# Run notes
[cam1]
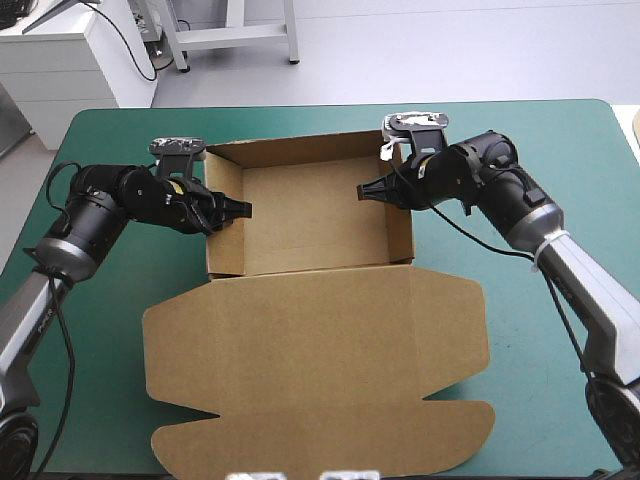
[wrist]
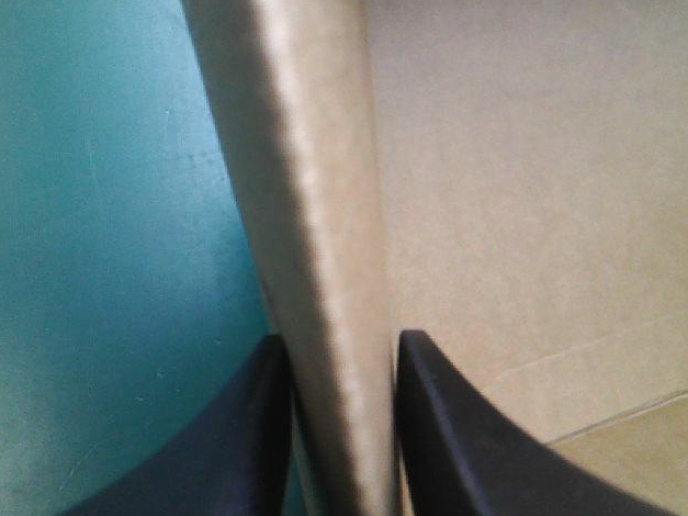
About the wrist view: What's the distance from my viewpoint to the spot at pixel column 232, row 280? about 27.7 centimetres
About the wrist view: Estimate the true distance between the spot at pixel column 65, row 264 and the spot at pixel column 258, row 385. about 20.8 centimetres
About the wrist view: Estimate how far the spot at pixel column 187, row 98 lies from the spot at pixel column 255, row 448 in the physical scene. about 24.1 centimetres
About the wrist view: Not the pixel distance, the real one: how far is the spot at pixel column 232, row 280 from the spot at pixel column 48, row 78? about 13.5 centimetres
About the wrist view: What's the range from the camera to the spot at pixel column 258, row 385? about 9.3 centimetres
